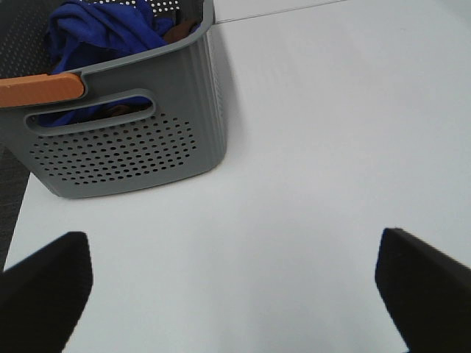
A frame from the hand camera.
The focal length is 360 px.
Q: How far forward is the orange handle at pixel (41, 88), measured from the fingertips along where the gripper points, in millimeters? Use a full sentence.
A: The forward offset of the orange handle at pixel (41, 88) from the gripper's fingertips along the gripper's axis is 208 millimeters.
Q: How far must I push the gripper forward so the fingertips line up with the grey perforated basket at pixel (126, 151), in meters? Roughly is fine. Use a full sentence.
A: The approach-axis offset between the TCP and the grey perforated basket at pixel (126, 151) is 0.27 meters.
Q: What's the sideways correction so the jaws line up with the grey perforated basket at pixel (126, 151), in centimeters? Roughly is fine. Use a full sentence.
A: In the left-right direction, the grey perforated basket at pixel (126, 151) is displaced from the claw by 11 centimeters to the left.
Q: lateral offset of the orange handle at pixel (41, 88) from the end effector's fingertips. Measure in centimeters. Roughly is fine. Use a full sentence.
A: To be in line with the orange handle at pixel (41, 88), the fingertips should slide 16 centimeters to the left.
